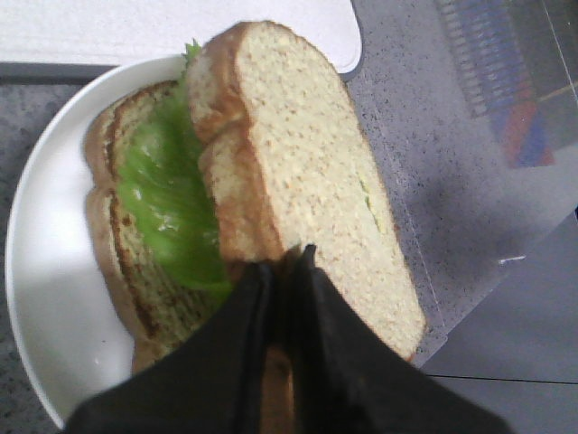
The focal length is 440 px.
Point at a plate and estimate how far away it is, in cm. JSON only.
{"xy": [73, 341], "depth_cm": 15.5}
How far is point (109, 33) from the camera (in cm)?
19.1
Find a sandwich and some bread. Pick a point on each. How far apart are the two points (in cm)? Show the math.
Sandwich: at (228, 166), depth ≈ 12.4 cm
Bread: at (290, 171), depth ≈ 13.8 cm
Difference across the image ≈ 1.8 cm
Depth difference = 13.8 - 12.4 = 1.4 cm
Distance = √(difference across the image² + depth difference²) = √(1.8² + 1.4²) = 2.3 cm
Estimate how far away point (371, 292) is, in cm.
17.1
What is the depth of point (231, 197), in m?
0.123
